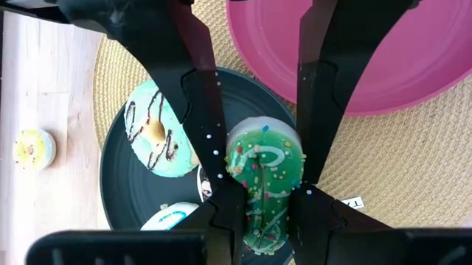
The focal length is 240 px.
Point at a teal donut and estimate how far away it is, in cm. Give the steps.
Pixel: (151, 140)
Edges: (132, 94), (179, 176)
Apparent size = √((179 - 132)² + (176 - 94)²) = 95 px
Physical size ≈ 7.9 cm
Depth = focal length × physical size / apparent size = 240 × 7.9 / 95 = 20.0 cm
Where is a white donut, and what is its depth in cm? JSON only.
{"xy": [166, 216], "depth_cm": 20.0}
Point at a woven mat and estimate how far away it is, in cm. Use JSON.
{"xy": [413, 162], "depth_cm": 18.2}
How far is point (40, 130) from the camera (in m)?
0.275
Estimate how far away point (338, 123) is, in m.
0.078
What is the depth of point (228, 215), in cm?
6.6
